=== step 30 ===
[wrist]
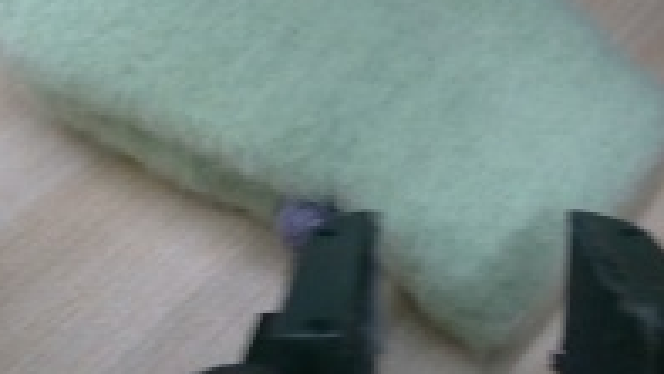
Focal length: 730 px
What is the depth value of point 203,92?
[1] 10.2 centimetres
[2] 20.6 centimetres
[1] 10.2 centimetres
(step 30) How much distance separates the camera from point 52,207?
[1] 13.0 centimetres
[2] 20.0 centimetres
[1] 13.0 centimetres
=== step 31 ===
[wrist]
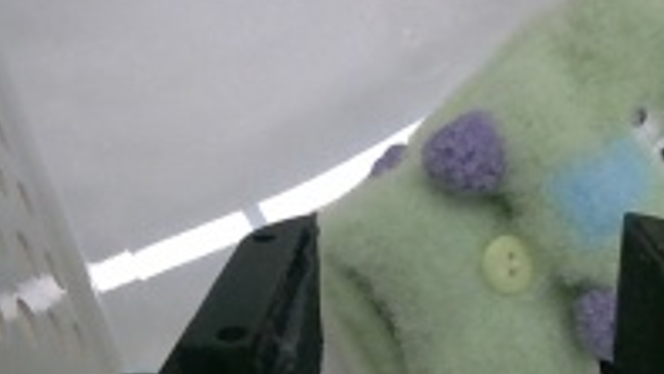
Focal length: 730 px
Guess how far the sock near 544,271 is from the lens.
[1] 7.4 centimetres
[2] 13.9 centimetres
[2] 13.9 centimetres
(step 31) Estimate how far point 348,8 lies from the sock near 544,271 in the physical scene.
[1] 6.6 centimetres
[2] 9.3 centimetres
[2] 9.3 centimetres
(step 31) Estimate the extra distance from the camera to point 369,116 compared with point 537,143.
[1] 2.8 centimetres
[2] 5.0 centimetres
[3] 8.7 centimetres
[2] 5.0 centimetres
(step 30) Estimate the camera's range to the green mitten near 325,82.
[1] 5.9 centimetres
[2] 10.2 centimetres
[2] 10.2 centimetres
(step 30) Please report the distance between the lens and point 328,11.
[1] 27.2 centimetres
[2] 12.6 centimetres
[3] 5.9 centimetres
[2] 12.6 centimetres
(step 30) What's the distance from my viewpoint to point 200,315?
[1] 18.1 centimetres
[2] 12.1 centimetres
[2] 12.1 centimetres
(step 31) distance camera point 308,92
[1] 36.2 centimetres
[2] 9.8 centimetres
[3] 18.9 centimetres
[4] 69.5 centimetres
[3] 18.9 centimetres
